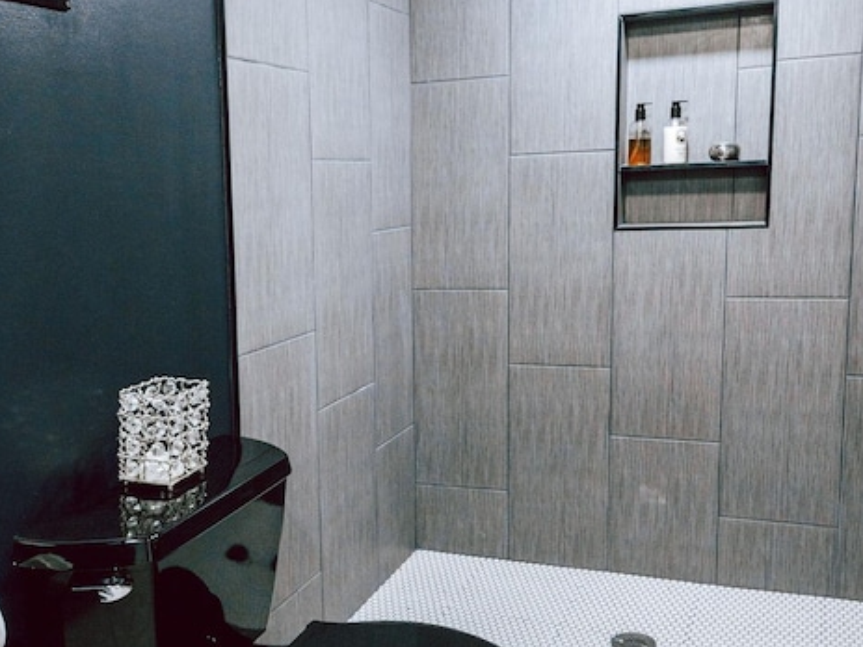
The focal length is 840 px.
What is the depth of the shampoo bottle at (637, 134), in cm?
260.5
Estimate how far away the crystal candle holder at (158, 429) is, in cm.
153.2
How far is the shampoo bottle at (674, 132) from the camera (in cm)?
253.5
